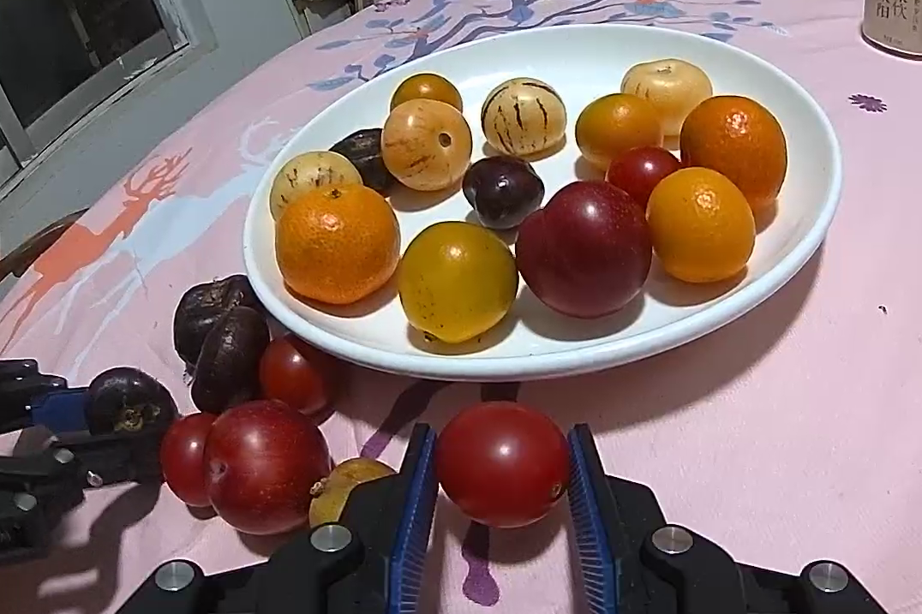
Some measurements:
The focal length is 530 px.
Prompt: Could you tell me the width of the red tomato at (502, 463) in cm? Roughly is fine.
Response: 3

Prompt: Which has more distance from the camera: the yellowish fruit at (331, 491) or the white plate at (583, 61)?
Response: white plate

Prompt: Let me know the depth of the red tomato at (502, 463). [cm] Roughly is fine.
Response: 11

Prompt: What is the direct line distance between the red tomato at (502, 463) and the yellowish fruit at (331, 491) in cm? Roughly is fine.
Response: 5

